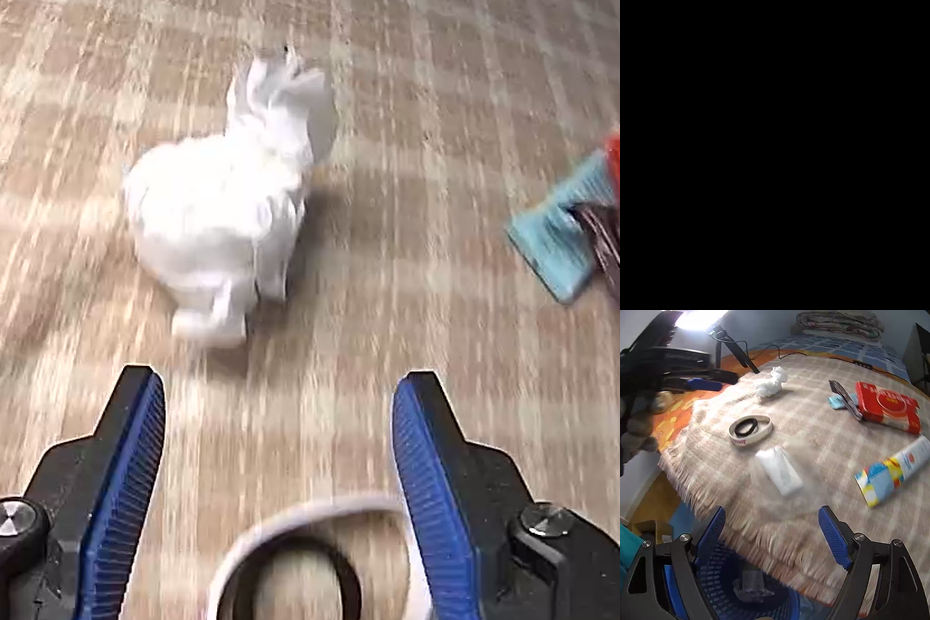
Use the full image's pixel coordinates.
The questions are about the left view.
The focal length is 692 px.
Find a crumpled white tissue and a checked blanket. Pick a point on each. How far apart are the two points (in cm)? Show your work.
Crumpled white tissue: pixel (233, 211), depth ≈ 17.9 cm
Checked blanket: pixel (49, 66), depth ≈ 21.9 cm
Offset across the image ≈ 8.1 cm
Depth offset = 21.9 − 17.9 = 4.0 cm
Straight-line distance = √(offset across the image² + depth offset²) = √(8.1² + 4.0²) = 9.0 cm
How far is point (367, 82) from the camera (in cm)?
26.3
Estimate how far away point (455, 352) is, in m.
0.22
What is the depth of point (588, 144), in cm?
29.6
